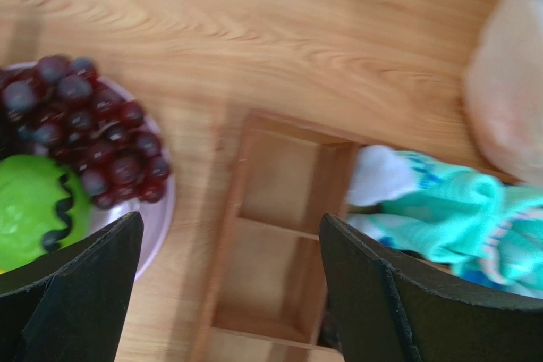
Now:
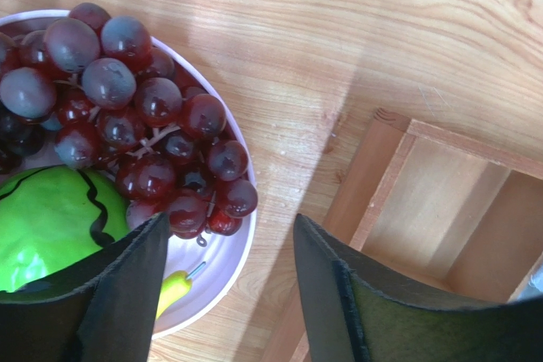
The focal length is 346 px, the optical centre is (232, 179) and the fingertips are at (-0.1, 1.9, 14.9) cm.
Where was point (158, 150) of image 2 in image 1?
[103, 138]
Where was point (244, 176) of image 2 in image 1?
[160, 154]
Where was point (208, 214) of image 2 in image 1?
[139, 182]
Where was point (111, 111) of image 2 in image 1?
[74, 107]
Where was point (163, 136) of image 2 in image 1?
[107, 127]
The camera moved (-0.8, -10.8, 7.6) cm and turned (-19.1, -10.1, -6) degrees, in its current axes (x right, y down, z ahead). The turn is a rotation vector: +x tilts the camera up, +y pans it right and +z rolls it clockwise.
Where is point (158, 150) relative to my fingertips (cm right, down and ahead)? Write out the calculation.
In image 1: (103, 138)
Lens distortion: small
With the camera's turn undone = (103, 138) rotated by (19.1, 10.1, 6) degrees = (171, 5)
Shift in y = 5 - 150 = -145 px
Pixels from centre = 5 - 179 = -174 px
Depth = (focal length * move down - pixels from centre * move ahead) / shift = (346 * (-10.8) - (-174) * 7.6) / (-145) = (-3736.8 - (-1322.4)) / (-145) = -2414.4 / (-145) = 16.7 cm
Right of the camera = (x - centre x) * depth / focal length = (158 - 232) * 16.7 / 346 = -3.6 cm
Down from the camera = (y - centre y) * depth / focal length = (150 - 179) * 16.7 / 346 = -1.4 cm
From the fingertips = (right, down, depth) - fingertips = (-3.6, -1.4, 16.7) - (-0.1, 1.9, 14.9) = (-3.5, -3.3, 1.8) cm
Between the fingers? no
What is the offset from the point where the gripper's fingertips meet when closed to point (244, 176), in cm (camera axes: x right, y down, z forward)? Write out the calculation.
In image 1: (160, 154)
Lens distortion: small
With the camera's turn undone = (160, 154) rotated by (19.1, 10.1, 6) degrees = (229, 27)
Shift in y = 27 - 176 = -149 px
Pixels from centre = 27 - 179 = -152 px
Depth = (focal length * move down - pixels from centre * move ahead) / shift = (346 * (-10.8) - (-152) * 7.6) / (-149) = (-3736.8 - (-1155.2)) / (-149) = -2581.6 / (-149) = 17.3 cm
Right of the camera = (x - centre x) * depth / focal length = (244 - 232) * 17.3 / 346 = 0.6 cm
Down from the camera = (y - centre y) * depth / focal length = (176 - 179) * 17.3 / 346 = -0.2 cm
From the fingertips = (right, down, depth) - fingertips = (0.6, -0.2, 17.3) - (-0.1, 1.9, 14.9) = (0.7, -2.1, 2.4) cm
Between the fingers? no
